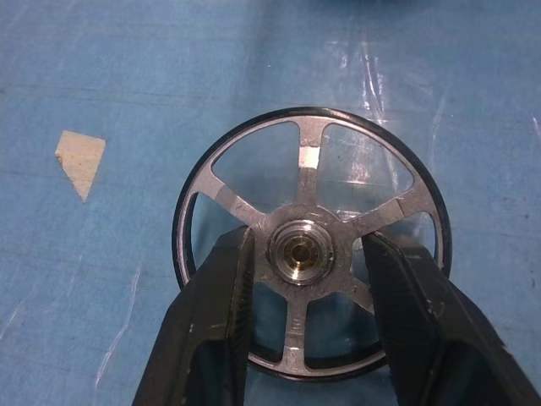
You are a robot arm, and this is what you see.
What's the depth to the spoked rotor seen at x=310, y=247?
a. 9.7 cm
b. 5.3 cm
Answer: a.
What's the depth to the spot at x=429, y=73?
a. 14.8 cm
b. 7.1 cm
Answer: a.
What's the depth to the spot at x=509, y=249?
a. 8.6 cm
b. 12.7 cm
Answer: b.
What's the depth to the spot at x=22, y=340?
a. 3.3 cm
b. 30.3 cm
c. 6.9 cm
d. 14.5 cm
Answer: d.
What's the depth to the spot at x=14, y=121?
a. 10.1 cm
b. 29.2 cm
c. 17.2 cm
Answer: c.
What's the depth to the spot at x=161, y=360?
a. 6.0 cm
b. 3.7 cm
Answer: a.
